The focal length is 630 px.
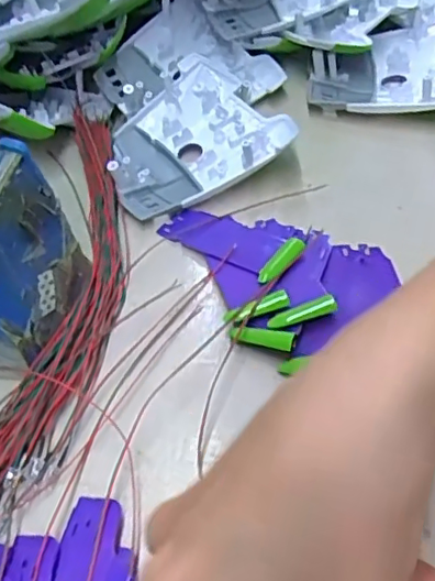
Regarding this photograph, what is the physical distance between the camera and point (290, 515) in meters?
0.160

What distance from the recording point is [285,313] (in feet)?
0.969

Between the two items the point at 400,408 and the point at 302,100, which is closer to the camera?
the point at 400,408

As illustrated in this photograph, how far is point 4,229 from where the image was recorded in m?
0.250

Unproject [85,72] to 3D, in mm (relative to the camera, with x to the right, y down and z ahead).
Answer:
(-92, -151, 425)

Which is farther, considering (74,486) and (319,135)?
(319,135)

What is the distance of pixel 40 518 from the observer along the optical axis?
0.821 ft

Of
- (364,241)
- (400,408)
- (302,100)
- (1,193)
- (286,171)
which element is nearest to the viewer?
(400,408)

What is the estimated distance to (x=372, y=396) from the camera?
6.49 inches

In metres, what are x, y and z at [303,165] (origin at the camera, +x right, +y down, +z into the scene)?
(0.051, -0.075, 0.379)

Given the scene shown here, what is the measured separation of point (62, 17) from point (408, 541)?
30.9cm

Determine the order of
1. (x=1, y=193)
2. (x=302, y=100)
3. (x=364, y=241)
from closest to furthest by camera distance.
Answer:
(x=1, y=193), (x=364, y=241), (x=302, y=100)

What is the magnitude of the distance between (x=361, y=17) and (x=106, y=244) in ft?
0.784

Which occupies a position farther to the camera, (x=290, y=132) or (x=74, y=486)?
(x=290, y=132)

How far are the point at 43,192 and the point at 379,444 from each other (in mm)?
185

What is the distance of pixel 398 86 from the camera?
1.360ft

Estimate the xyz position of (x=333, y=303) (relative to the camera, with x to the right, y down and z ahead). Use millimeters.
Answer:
(52, 6, 289)

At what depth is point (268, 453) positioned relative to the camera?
0.171 m

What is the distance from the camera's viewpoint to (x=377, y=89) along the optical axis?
424 millimetres

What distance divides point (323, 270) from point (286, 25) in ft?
0.624

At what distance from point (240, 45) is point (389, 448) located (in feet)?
1.123

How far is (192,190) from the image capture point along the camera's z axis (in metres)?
0.360

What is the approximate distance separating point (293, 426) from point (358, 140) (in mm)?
268
